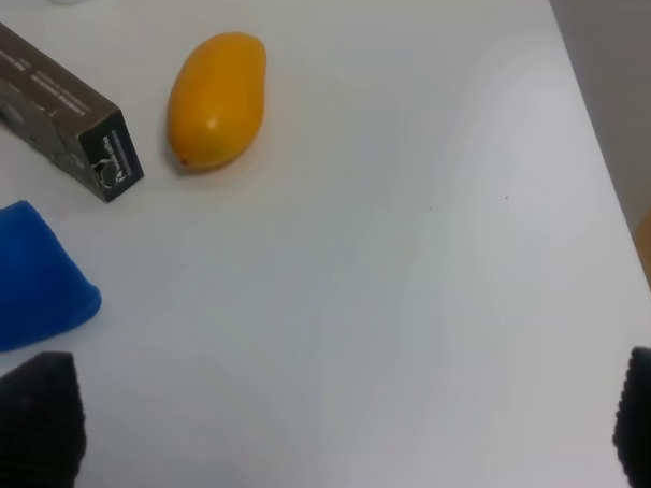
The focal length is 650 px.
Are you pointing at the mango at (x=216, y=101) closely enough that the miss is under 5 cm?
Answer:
No.
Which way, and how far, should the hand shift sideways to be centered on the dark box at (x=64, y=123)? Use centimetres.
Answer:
Left by 17.5 cm.
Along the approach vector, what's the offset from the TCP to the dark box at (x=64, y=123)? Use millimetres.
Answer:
303 mm.
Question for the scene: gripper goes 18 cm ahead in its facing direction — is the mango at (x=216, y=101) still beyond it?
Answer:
Yes.
